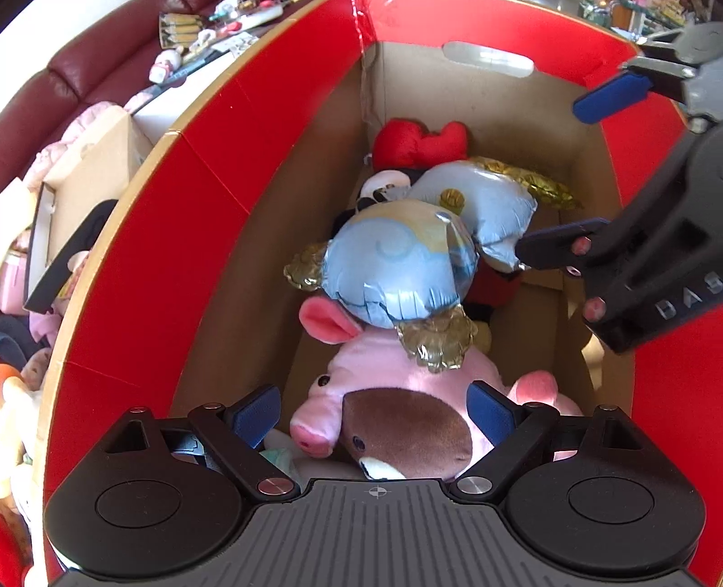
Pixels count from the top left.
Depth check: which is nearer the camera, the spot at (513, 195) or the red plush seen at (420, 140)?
Going with the spot at (513, 195).
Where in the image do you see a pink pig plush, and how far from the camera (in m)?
(407, 384), 0.175 m
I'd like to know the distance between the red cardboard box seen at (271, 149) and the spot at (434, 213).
Best guess: 0.097 m.
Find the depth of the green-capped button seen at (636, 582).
I can't answer that: there isn't a green-capped button in the photo.
